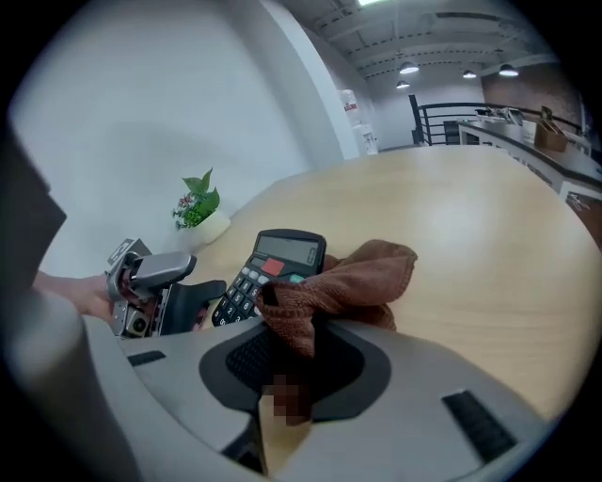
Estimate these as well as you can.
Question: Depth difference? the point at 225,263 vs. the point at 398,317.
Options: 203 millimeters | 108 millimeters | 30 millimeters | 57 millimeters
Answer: 203 millimeters

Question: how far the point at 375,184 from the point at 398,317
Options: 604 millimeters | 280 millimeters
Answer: 280 millimeters

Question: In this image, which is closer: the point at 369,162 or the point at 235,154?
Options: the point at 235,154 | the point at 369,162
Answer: the point at 369,162

